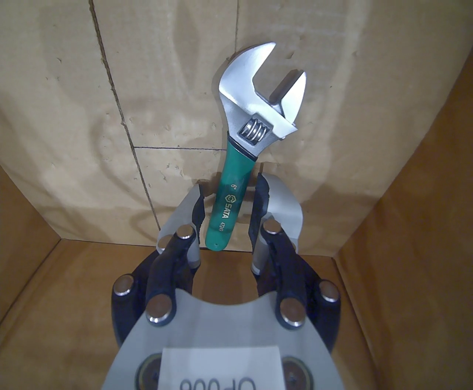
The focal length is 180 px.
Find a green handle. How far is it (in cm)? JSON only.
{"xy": [230, 197], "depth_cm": 12.0}
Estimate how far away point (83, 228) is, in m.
0.167
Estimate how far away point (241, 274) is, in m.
0.164
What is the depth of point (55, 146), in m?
0.111
